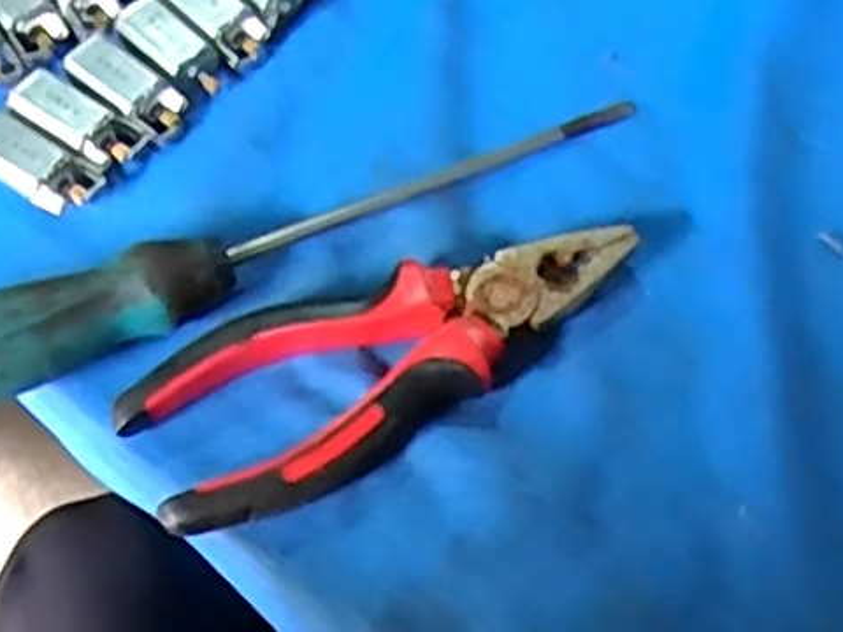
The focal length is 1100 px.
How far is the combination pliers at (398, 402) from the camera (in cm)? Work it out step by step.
Opposite edges: (118, 435), (634, 229)
True span across the view ~ 16.3 cm
Span in pixels = sqrt((634 - 118)**2 + (435 - 229)**2) = 556 px
Depth = focal length * true span / span in pixels = 1100 * 16.3 / 556 = 32.2 cm
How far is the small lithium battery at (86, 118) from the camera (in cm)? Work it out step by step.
Opposite edges: (17, 83), (135, 156)
True span across the view ~ 4.5 cm
Span in pixels = sqrt((135 - 17)**2 + (156 - 83)**2) = 139 px
Depth = focal length * true span / span in pixels = 1100 * 4.5 / 139 = 35.6 cm
